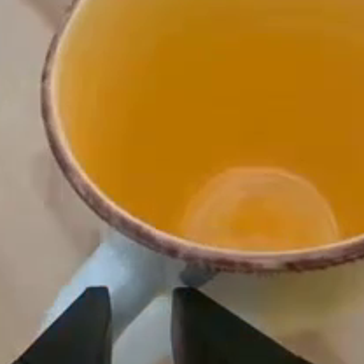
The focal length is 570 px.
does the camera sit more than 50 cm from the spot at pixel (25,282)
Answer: no
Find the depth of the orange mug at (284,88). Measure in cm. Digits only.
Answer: 15.4
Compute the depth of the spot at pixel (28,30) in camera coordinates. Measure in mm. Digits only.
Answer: 263
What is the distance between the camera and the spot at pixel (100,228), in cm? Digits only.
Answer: 21.0
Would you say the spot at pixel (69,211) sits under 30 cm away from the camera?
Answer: yes
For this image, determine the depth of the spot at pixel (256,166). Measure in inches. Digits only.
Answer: 7.0
